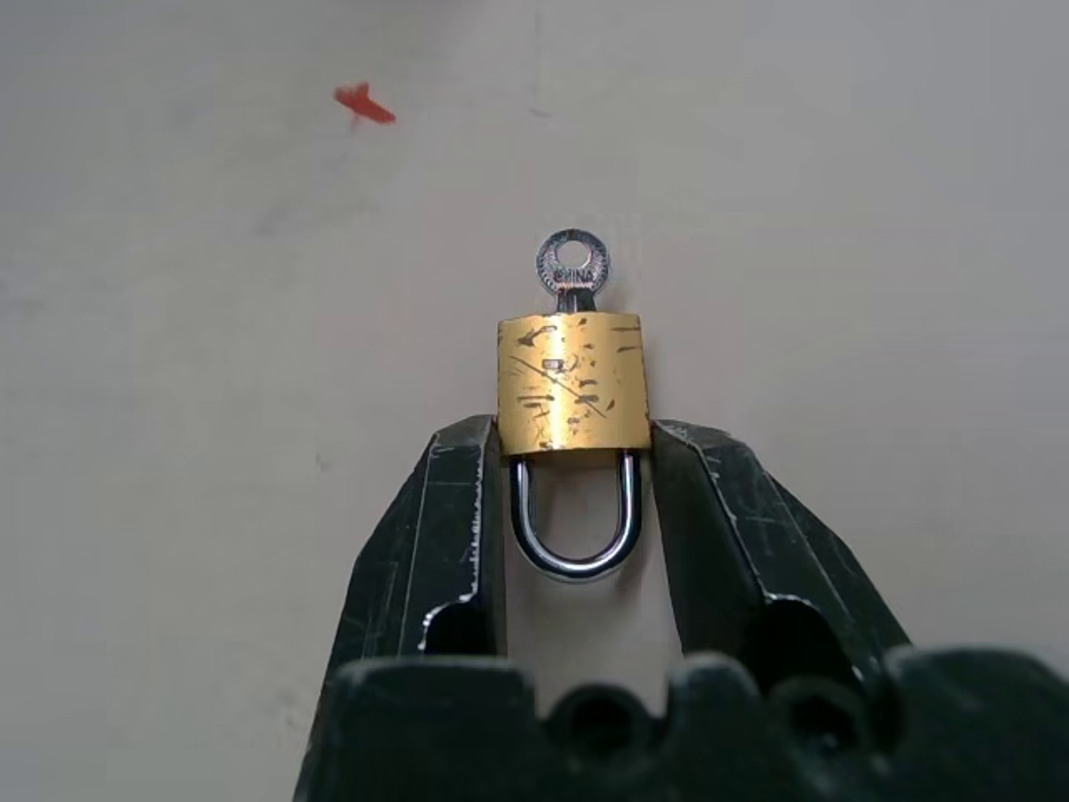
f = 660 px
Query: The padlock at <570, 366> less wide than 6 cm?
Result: Yes
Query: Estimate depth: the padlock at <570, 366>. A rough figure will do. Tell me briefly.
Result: The distance between the lens and the padlock at <570, 366> is 10 cm.
